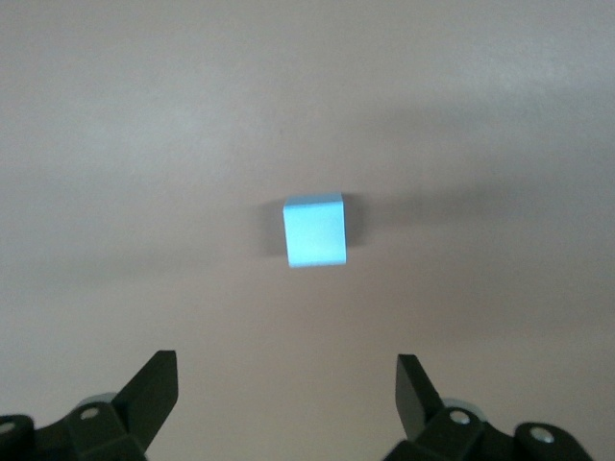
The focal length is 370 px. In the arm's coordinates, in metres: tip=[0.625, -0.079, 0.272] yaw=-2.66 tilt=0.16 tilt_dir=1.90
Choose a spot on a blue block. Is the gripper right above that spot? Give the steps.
Blue block: at (314, 230)
Spot straight below the gripper: (305, 245)
Error right in the image ≈ 0.009 m
Error up in the image ≈ 0.015 m
Image right, in the arm's axes = (cos(yaw), sin(yaw)) = (cos(-2.66), sin(-2.66)) = (-0.886, -0.463)
Image up, in the arm's axes = (-sin(yaw), cos(yaw)) = (0.463, -0.886)
Move = error right × image right + error up × image up = 0.009 × (-0.886, -0.463) + 0.015 × (0.463, -0.886) = (-0.001, -0.017) m
Target = tip + move = (0.625, -0.079) + (-0.001, -0.017) = (0.624, -0.096) m
Distance to move = √((-0.001)² + (-0.017)²) = 0.017 m
Lined up (within 0.02 m)? 0.017 < 0.02, so yes
